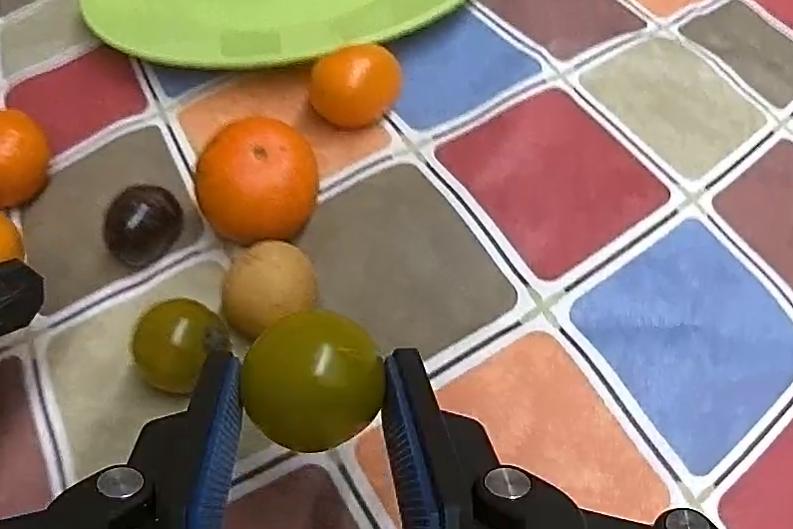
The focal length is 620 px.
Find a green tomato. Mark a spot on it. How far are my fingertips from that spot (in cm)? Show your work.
Where the fingertips would meet: at (316, 370), depth ≈ 12.9 cm
Green tomato: at (313, 379), depth ≈ 10.9 cm
Ahead = object depth - fingertip depth = 10.9 - 12.9 = -2.0 cm
Right of the fingertips ≈ -0.1 cm
Down from the fingertips ≈ -0.4 cm
Straight-line distance = √(ahead² + right² + down²) = √((-2.0)² + (-0.1)² + (-0.4)²) = 2.0 cm
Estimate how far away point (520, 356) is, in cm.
16.6
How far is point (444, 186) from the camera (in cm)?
20.9
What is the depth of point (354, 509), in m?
0.14
